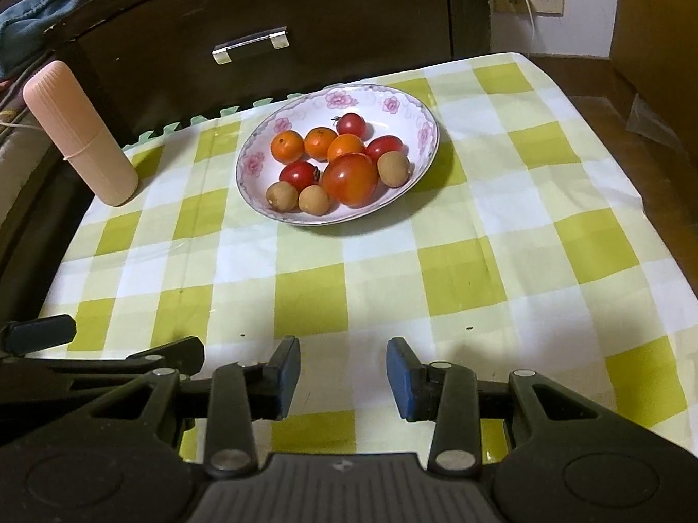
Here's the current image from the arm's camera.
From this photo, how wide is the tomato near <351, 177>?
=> Just about 0.040 metres.
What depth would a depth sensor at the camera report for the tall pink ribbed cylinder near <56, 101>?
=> Approximately 0.271 metres.
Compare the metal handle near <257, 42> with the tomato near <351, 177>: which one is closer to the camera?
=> Going with the tomato.
